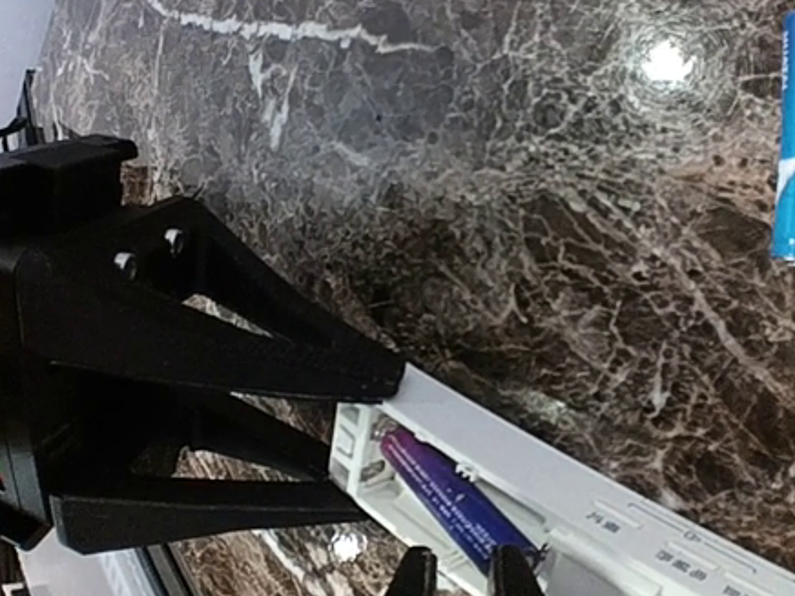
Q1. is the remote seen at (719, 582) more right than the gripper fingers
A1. yes

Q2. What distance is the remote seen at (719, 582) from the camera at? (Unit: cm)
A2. approx. 8.5 cm

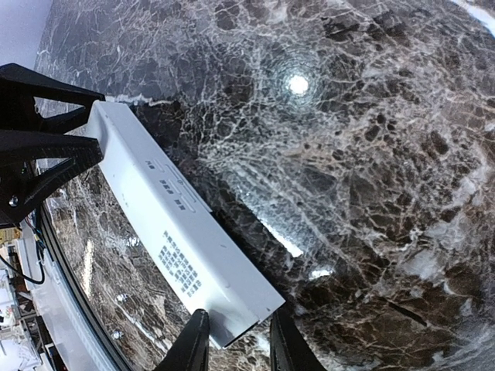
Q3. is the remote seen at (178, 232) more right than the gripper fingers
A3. no

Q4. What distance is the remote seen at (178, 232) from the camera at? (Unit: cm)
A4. approx. 9.9 cm

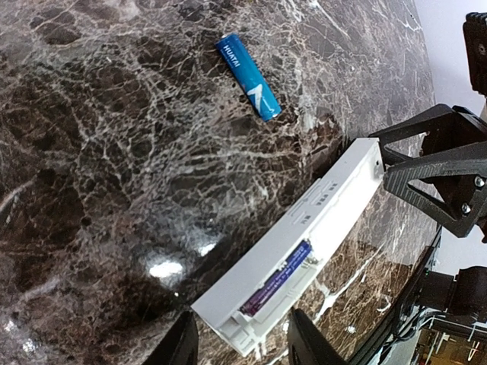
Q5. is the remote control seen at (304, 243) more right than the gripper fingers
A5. yes

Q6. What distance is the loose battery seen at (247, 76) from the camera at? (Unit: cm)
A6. approx. 10.6 cm

